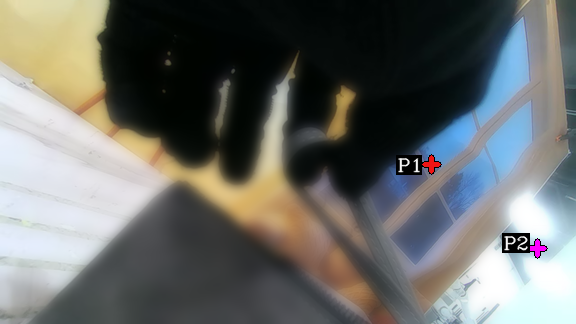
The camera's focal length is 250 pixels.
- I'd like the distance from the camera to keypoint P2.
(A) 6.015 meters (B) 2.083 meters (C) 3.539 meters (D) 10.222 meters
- (C)
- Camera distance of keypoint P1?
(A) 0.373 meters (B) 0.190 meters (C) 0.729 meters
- (C)
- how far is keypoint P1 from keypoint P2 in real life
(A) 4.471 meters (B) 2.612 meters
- (A)
